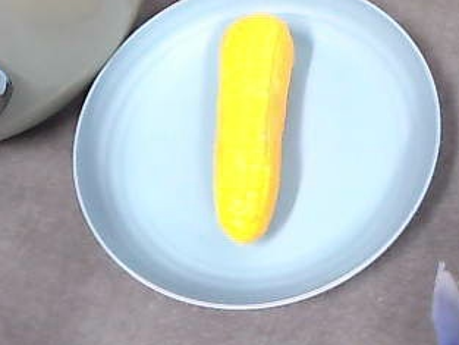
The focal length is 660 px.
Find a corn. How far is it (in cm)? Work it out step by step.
Location: (255, 52)
Edges: (217, 126), (281, 130)
Size in pixels = √((281 − 217)² + (130 − 126)²) = 64 px
Actual size ≈ 3.4 cm
Distance = focal length × actual size ÷ size in pixels = 660 × 3.4 ÷ 64 = 35.1 cm
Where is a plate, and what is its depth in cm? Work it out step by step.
Location: (364, 110)
Edges: (75, 143), (439, 143)
Size in pixels = 439 − 75 = 364 px
Actual size ≈ 19.8 cm
Distance = focal length × actual size ÷ size in pixels = 660 × 19.8 ÷ 364 = 35.9 cm
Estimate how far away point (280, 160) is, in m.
0.35
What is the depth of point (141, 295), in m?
0.35
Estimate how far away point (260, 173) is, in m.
0.33
